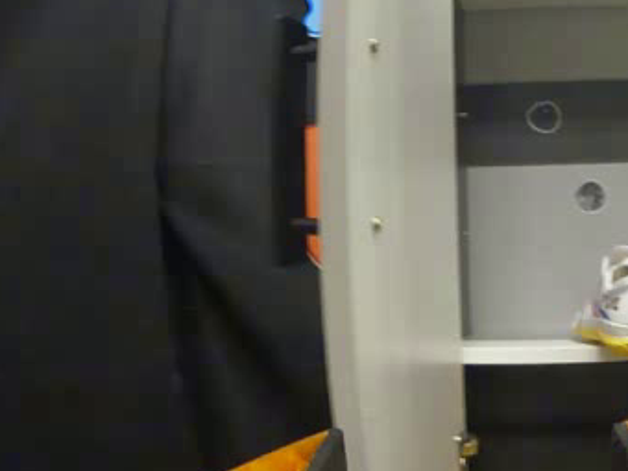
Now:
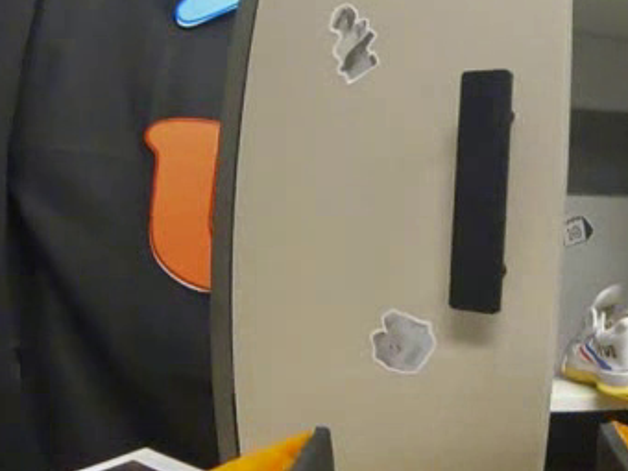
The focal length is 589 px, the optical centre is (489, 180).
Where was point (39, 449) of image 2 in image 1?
[198, 458]
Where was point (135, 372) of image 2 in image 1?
[292, 373]
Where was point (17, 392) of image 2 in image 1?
[176, 403]
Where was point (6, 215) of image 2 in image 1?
[158, 229]
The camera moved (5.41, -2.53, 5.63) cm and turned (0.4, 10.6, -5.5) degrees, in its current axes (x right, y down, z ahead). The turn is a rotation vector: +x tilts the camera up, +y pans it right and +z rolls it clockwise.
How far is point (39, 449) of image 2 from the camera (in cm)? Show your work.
In image 1: (198, 458)
Lens distortion: too large to triangulate
Depth by eye ≈ 71.3 cm
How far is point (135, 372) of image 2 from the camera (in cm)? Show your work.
In image 1: (292, 373)
Lens distortion: too large to triangulate
Depth by eye ≈ 82.8 cm
